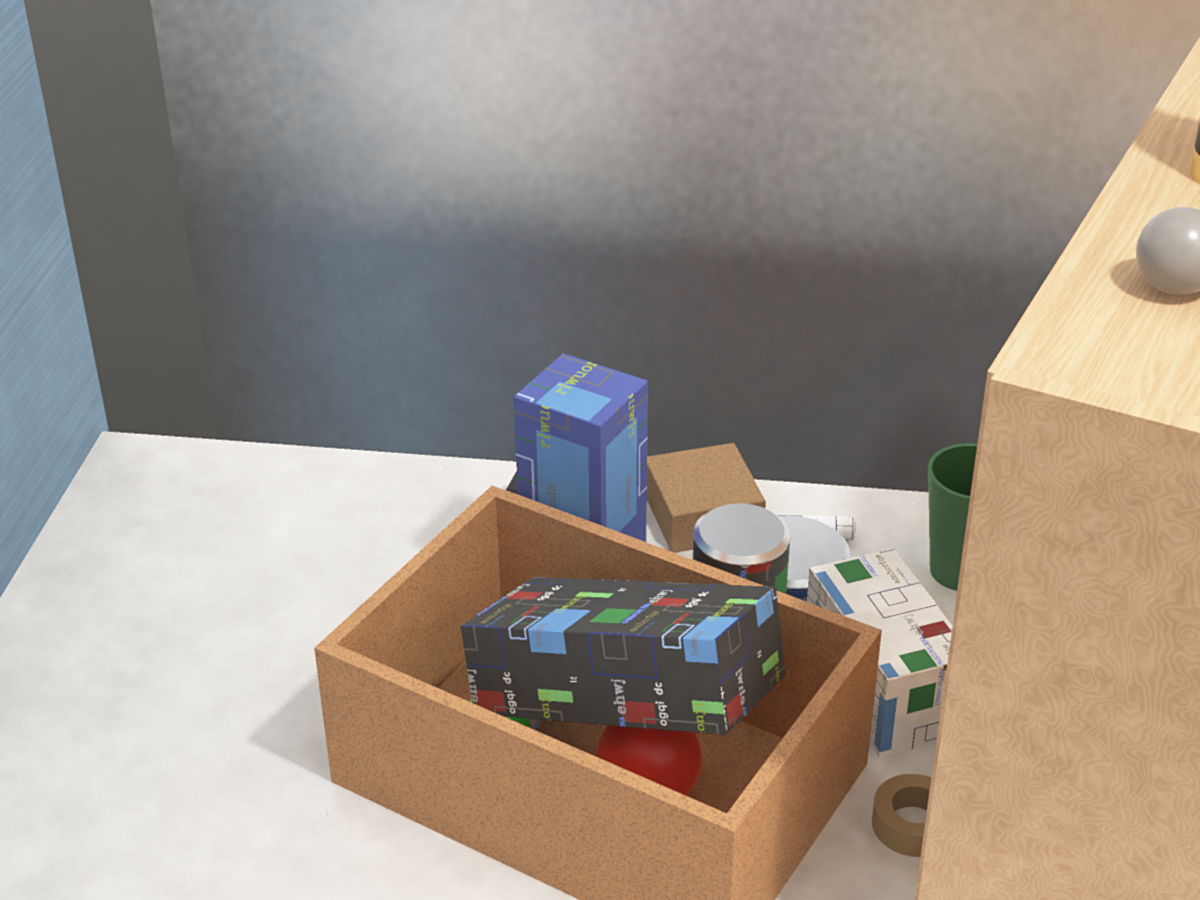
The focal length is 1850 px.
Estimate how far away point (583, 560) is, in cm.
127.9
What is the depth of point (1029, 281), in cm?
170.9
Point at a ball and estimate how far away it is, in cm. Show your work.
Position in the image: (1171, 251)
Edges: (1168, 209), (1168, 293)
Size in the image = 293 - 209 = 84 px
Physical size: about 4.0 cm
Depth = focal length * physical size / size in the image = 1850 * 4.0 / 84 = 88.1 cm
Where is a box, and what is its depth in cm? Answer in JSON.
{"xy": [696, 489], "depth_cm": 143.7}
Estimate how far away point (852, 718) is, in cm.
118.1
